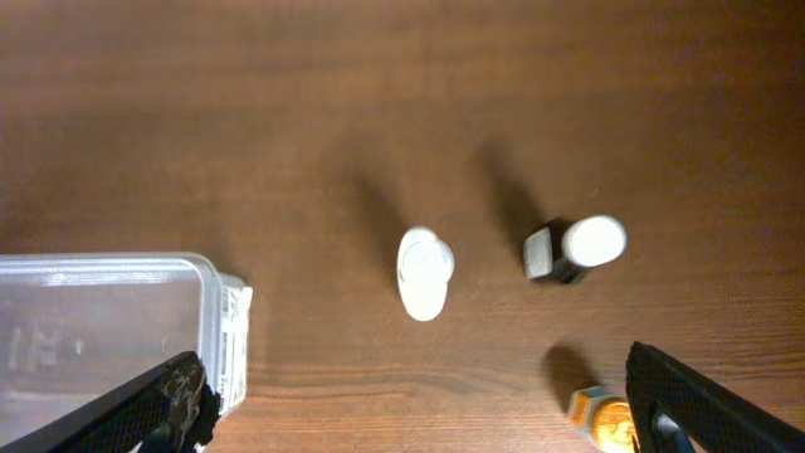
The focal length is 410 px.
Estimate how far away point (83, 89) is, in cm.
39.6
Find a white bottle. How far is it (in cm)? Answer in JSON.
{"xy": [424, 273], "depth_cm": 23.4}
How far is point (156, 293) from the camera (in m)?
0.359
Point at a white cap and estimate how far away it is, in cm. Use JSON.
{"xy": [572, 247], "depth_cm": 26.3}
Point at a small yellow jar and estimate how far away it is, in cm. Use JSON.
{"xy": [598, 415], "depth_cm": 29.5}
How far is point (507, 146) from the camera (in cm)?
38.2
